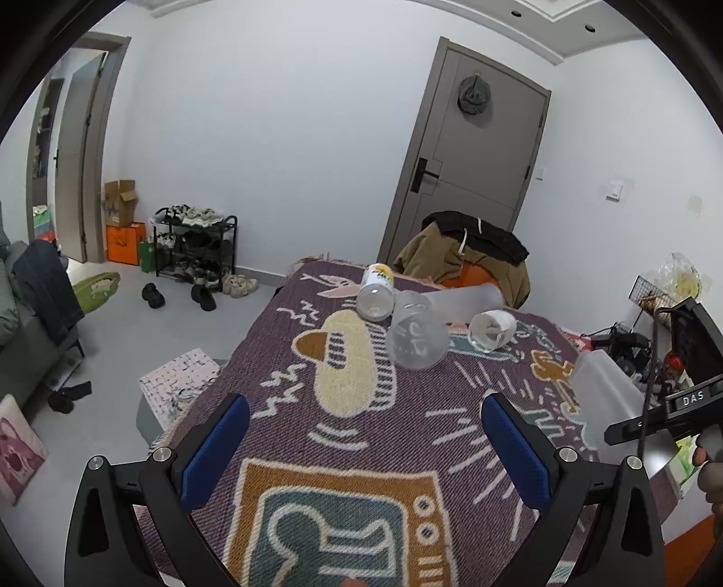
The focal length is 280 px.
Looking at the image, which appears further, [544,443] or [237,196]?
[237,196]

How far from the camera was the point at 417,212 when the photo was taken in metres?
1.718

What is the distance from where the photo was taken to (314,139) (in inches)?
58.56

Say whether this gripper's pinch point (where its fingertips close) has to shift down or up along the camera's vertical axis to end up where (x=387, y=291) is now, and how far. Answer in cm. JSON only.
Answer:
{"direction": "up", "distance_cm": 7.1}

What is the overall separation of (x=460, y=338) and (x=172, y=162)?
7.253 feet

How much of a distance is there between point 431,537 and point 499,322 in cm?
36.6

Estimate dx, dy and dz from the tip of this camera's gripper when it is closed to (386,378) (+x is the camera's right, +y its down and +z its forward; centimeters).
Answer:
(3.0, 4.9, 22.4)

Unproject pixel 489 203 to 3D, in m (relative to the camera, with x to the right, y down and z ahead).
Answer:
(0.865, -0.762, 1.669)

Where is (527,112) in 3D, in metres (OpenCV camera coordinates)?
(1.137, -1.404, 1.295)

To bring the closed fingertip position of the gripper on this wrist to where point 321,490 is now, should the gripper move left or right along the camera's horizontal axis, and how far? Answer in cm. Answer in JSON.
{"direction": "left", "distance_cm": 3.6}

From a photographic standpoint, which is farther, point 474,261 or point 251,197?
point 251,197

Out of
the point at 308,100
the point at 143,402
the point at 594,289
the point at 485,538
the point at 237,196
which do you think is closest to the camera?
the point at 485,538

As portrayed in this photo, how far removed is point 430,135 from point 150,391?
6.148 ft

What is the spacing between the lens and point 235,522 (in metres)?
0.154

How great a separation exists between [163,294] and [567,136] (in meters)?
2.838

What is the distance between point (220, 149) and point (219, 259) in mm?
785

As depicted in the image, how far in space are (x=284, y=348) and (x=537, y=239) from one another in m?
1.700

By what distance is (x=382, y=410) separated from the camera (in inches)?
12.02

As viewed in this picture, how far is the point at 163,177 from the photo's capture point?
5.000ft

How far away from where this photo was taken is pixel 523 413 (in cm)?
34.5

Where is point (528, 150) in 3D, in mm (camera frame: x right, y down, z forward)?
(1151, -1145, 1446)

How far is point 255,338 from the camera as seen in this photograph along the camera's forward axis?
354mm

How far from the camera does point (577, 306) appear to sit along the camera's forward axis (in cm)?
106.1

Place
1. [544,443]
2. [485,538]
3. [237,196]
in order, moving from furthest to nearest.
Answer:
[237,196], [485,538], [544,443]

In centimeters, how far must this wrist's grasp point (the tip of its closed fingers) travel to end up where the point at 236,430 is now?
6.3

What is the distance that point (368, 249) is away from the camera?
1.866 metres

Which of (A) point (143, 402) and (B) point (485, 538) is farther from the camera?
(A) point (143, 402)
